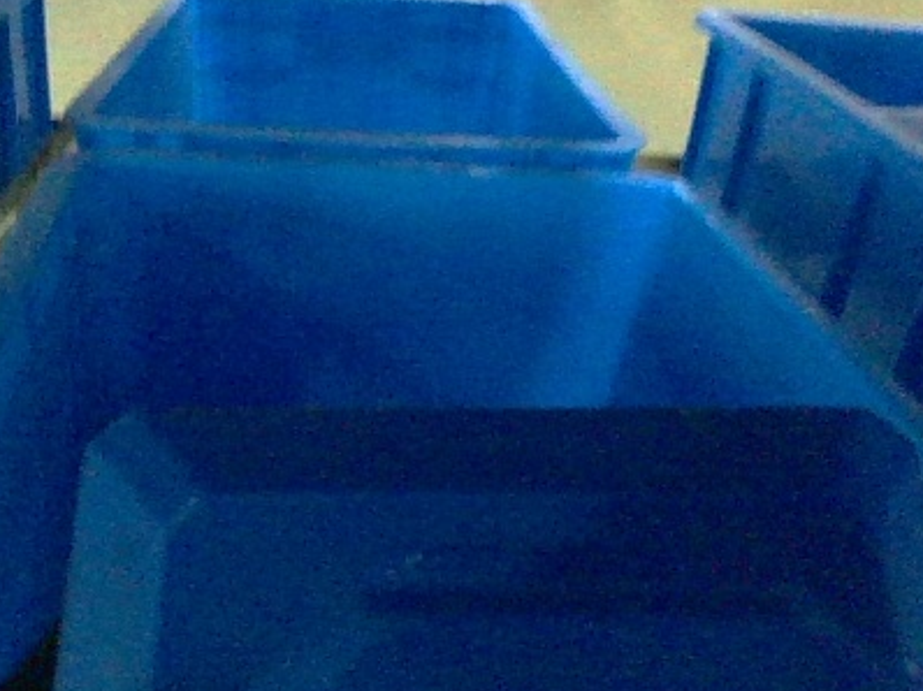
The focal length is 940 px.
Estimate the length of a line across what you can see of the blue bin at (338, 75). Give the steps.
Real size ≈ 31.6 cm
Edge pixels: (109, 67), (596, 86)
Size in pixels = √((596 − 109)² + (86 − 67)²) = 487 px
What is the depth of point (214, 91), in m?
0.91
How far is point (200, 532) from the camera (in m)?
0.09
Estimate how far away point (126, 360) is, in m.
0.51
